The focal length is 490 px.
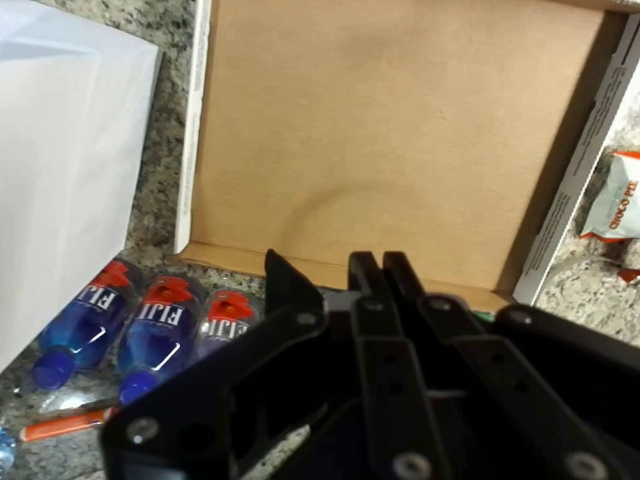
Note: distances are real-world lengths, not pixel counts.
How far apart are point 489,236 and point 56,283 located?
441mm

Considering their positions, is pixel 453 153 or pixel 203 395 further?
pixel 453 153

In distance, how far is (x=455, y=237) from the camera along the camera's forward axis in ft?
1.832

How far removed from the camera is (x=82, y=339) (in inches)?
17.11

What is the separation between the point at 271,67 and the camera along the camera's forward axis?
1.569 feet

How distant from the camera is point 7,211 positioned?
27.8cm

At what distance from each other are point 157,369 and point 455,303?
1.234ft

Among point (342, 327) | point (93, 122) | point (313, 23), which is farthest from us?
point (313, 23)

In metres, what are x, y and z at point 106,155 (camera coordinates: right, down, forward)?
(-0.183, -0.072, 0.410)

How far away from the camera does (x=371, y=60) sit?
0.479 metres

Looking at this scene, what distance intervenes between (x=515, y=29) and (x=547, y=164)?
0.142 metres

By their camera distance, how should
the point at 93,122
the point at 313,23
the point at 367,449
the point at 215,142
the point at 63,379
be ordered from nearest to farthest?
1. the point at 367,449
2. the point at 93,122
3. the point at 63,379
4. the point at 313,23
5. the point at 215,142

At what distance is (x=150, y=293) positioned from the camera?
0.514 m

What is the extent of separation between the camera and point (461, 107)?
50.2cm

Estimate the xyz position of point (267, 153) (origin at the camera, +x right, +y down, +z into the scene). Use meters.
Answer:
(-0.056, -0.091, 0.512)

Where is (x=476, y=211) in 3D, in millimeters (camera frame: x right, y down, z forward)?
(171, -32, 547)

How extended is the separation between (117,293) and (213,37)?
0.273 metres

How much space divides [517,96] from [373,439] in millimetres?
495

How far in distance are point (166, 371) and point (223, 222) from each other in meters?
0.172

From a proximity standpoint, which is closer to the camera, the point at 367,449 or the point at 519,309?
the point at 367,449

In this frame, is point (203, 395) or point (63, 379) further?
point (63, 379)

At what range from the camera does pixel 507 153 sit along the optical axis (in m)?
0.522

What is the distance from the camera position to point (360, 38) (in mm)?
471
